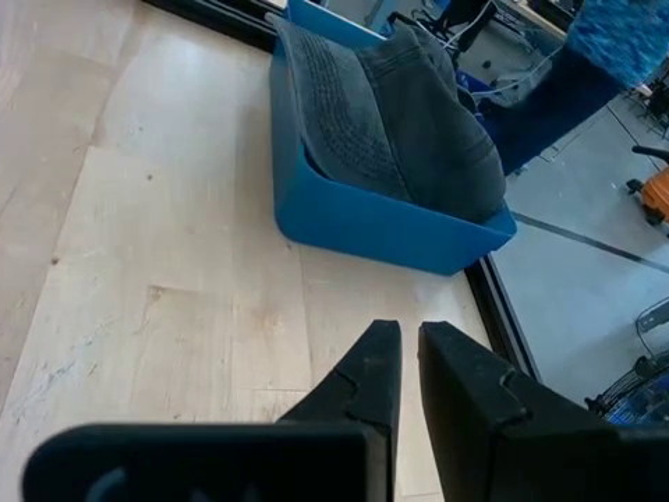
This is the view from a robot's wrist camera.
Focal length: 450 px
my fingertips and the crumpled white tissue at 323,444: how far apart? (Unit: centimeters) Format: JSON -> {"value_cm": null}
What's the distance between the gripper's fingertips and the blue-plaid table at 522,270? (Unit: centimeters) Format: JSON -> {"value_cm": null}
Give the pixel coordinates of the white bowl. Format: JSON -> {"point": null}
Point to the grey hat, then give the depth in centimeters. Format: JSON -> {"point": [383, 120], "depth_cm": 37.8}
